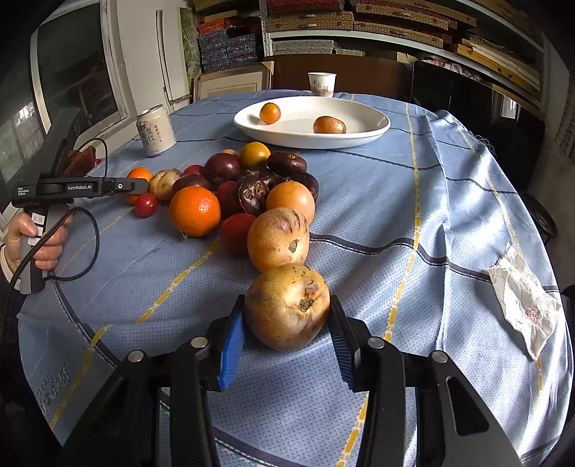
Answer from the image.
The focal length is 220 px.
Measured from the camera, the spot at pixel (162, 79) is 103.6 centimeters away.
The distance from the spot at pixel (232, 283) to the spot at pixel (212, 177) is 12.4 centimeters.
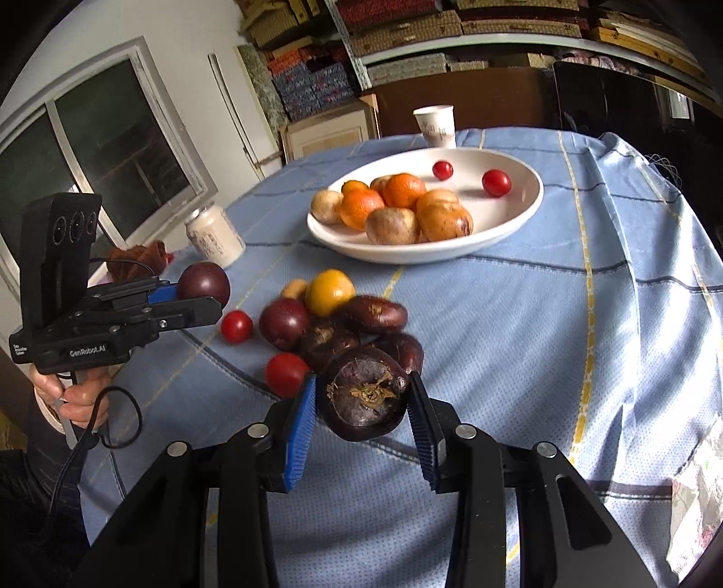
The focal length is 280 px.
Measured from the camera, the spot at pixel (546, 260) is 18.9 centimeters away.
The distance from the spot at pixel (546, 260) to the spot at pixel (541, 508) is 19.9 centimeters.
